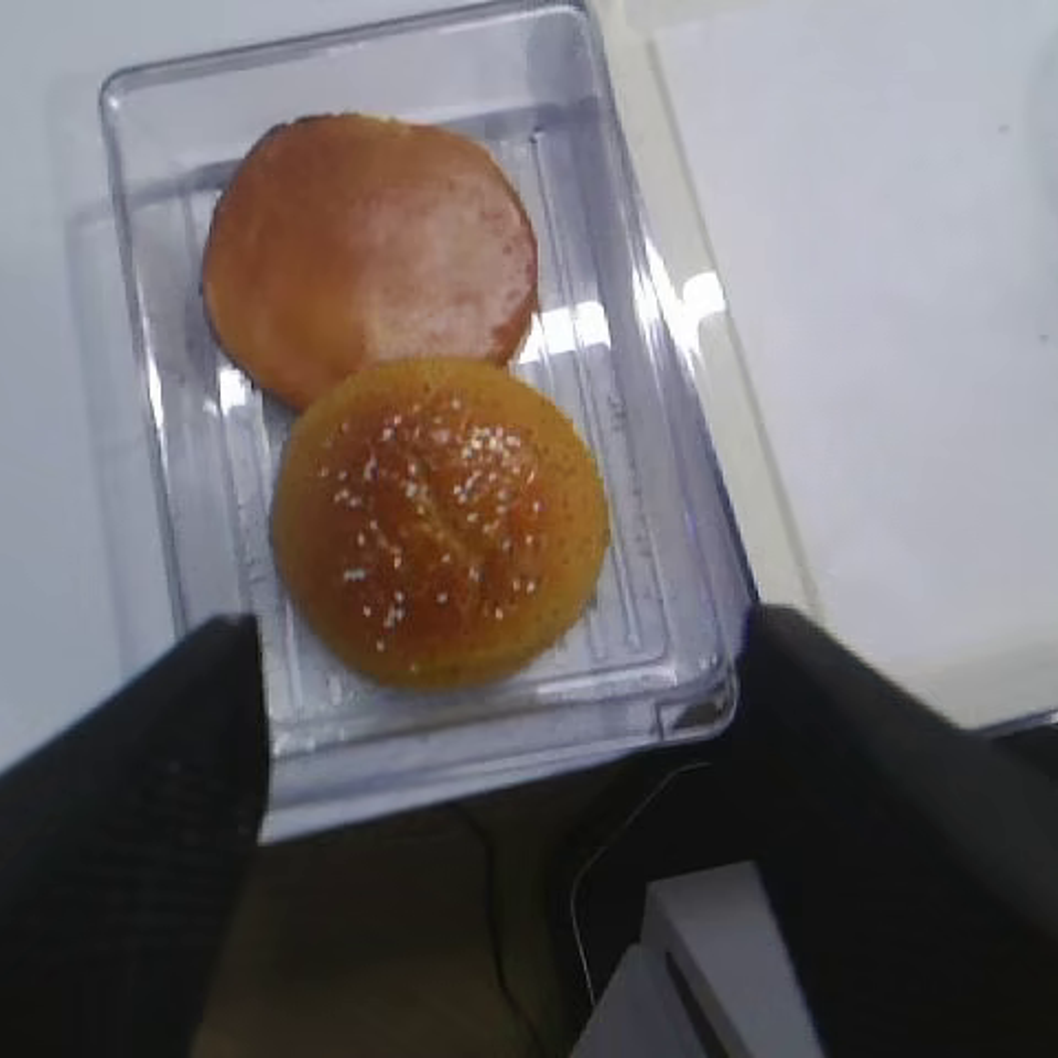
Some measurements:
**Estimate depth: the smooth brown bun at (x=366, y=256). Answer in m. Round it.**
0.31 meters

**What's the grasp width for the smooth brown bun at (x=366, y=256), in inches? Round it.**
4 inches

